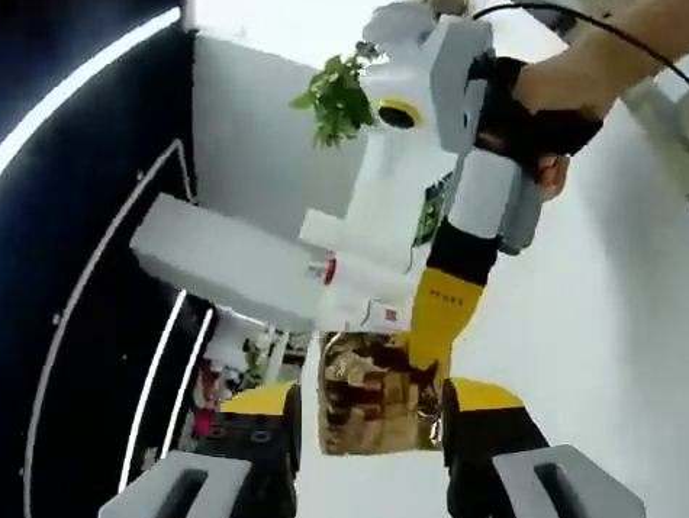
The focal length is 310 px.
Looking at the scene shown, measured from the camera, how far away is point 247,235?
2996 millimetres

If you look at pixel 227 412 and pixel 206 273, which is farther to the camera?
pixel 206 273

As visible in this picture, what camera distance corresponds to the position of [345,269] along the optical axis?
1.547 feet

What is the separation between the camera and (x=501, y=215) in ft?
0.350

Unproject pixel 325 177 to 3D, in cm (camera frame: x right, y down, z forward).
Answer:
(-20.2, -84.4, 312.8)

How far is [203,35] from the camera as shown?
6.436ft

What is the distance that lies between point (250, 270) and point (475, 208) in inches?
114.93

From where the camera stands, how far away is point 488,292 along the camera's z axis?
0.288 metres

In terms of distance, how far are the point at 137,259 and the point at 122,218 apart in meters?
0.633

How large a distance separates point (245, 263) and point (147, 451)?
12.219 ft

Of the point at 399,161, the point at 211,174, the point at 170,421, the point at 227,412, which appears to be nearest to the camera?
the point at 227,412

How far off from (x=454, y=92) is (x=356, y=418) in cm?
16.0

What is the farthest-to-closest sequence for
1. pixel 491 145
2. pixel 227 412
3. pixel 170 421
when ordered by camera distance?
pixel 170 421, pixel 491 145, pixel 227 412

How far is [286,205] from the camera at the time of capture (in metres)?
3.634

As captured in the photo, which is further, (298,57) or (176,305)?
(176,305)

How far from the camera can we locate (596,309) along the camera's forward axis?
15.6 centimetres

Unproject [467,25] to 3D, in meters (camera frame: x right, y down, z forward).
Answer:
(0.060, -0.116, 0.111)

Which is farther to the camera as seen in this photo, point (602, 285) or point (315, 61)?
point (315, 61)

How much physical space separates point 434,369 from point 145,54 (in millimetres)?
3001

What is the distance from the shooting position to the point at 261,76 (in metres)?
2.272

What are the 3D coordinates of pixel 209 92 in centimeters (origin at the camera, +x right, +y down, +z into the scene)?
(-134.8, -159.8, 247.0)

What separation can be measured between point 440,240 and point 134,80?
2.934 metres

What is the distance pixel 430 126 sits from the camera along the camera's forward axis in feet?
0.479
